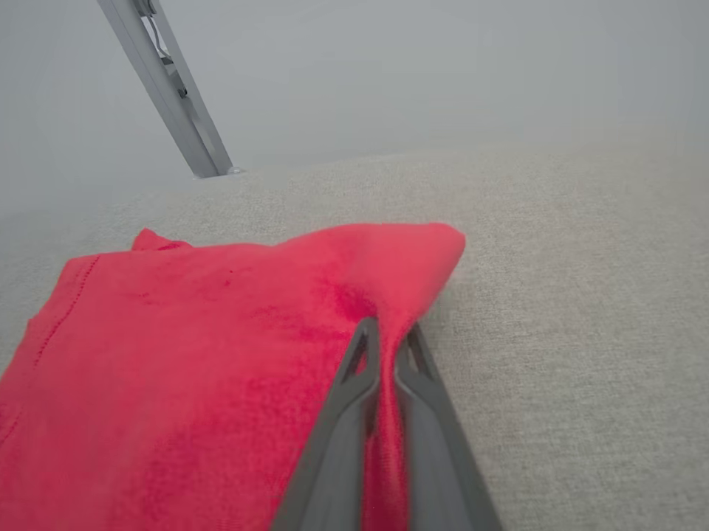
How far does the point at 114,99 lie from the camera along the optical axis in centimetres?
59.0

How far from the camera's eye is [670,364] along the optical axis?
14.7cm

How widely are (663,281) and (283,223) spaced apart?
0.24 metres

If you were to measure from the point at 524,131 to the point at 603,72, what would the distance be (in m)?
0.13

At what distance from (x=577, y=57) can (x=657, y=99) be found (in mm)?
156

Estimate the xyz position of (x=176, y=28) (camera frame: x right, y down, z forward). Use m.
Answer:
(-0.252, -0.337, 0.526)

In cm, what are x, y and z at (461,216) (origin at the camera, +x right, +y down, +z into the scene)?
(7.4, -3.4, 24.7)

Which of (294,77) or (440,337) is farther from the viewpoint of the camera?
(294,77)

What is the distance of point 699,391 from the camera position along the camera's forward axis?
0.448ft

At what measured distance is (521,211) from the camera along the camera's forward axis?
0.796 feet

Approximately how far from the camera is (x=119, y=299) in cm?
18.7

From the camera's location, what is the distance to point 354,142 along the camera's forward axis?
62.3cm

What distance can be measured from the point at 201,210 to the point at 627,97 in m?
0.63

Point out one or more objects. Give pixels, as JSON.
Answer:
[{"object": "red cloth", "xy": [204, 355]}]

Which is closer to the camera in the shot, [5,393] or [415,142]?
[5,393]

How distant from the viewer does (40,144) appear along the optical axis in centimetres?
65.0

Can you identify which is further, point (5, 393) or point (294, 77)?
point (294, 77)

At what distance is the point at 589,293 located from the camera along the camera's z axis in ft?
0.59
